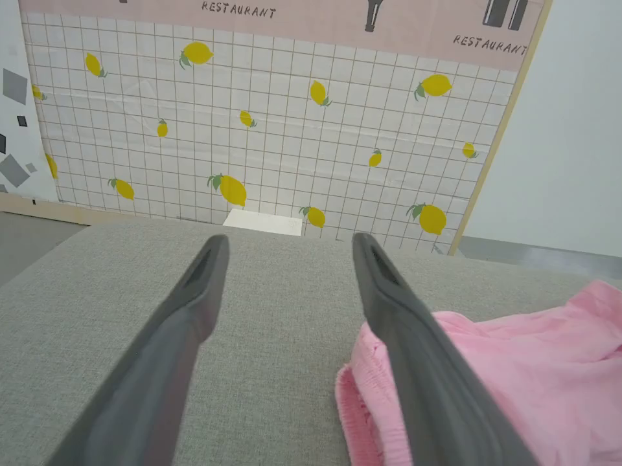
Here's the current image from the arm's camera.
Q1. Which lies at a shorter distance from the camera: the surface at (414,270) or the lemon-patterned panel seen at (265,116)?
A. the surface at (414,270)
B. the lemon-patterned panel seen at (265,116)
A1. A.

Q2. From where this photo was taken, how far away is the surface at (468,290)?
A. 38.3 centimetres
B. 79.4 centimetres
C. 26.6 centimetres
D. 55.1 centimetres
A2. A.

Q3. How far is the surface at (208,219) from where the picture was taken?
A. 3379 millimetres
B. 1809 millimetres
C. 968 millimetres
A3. C.

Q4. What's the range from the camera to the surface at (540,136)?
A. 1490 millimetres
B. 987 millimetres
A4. B.

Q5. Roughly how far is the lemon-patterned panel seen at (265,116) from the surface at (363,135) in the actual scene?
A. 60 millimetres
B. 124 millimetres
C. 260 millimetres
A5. C.

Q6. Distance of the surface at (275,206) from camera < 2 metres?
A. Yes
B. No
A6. A.

